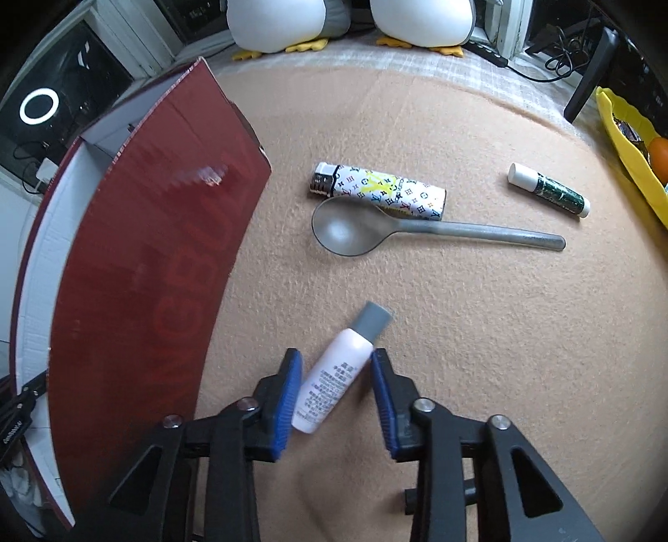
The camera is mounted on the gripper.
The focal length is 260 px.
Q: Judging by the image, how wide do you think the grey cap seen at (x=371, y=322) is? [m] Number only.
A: 0.015
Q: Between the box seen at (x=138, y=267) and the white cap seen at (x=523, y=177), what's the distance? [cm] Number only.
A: 22.0
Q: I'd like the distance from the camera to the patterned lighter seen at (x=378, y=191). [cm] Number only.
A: 14.0
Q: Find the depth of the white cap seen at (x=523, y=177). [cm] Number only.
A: 12.4
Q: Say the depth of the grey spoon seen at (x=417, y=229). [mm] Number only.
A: 137
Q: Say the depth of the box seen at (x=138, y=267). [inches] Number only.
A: 3.4
